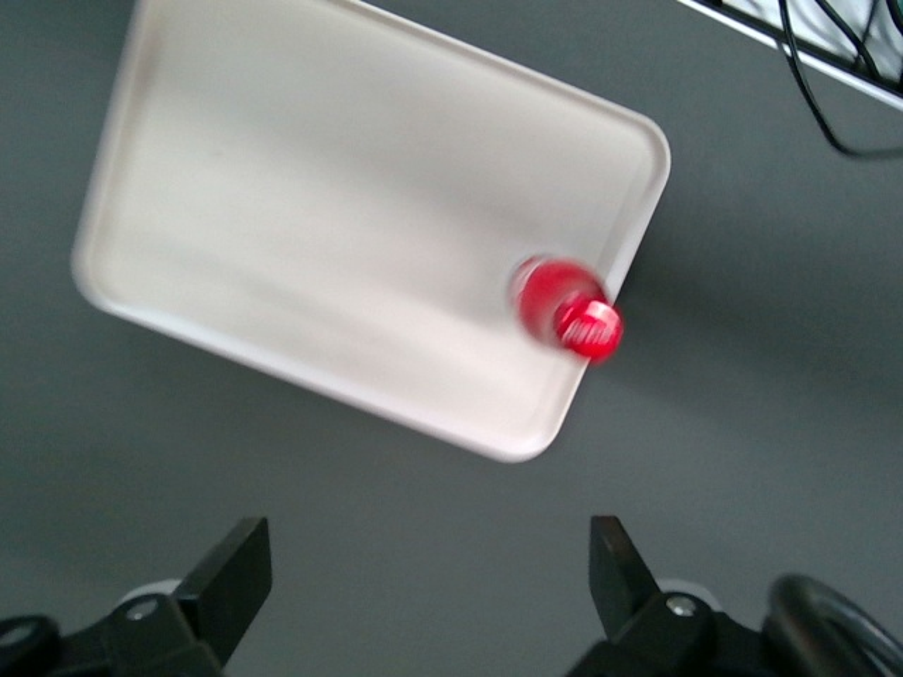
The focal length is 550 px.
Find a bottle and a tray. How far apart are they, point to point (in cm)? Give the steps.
Bottle: at (563, 303), depth ~ 29.2 cm
Tray: at (353, 212), depth ~ 38.8 cm
Offset across the image ~ 15.0 cm
Depth offset = 38.8 - 29.2 = 9.6 cm
Straight-line distance = sqrt(offset across the image**2 + depth offset**2) = sqrt(15.0**2 + 9.6**2) = 17.8 cm
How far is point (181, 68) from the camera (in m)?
0.372
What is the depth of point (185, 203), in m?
0.388
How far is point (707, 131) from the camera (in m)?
0.377
